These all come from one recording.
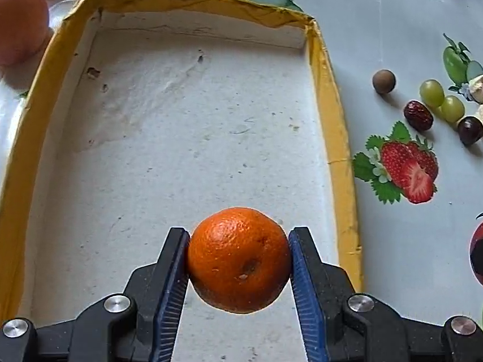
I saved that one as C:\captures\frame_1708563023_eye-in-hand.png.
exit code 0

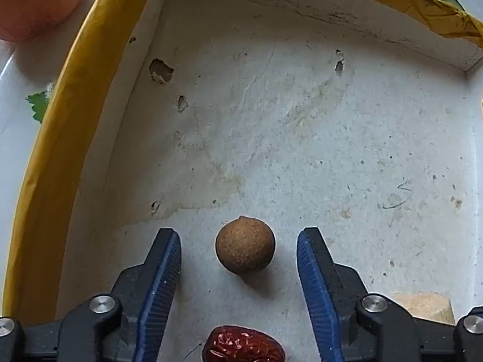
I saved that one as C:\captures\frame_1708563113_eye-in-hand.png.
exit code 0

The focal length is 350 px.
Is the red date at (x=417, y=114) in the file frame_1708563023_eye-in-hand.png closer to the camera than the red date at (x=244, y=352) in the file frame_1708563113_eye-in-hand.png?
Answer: No
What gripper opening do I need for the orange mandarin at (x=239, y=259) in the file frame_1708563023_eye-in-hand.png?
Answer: 3.3 cm
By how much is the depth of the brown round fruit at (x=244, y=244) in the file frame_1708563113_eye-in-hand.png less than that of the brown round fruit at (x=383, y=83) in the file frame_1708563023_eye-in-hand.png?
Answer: 16.4 cm
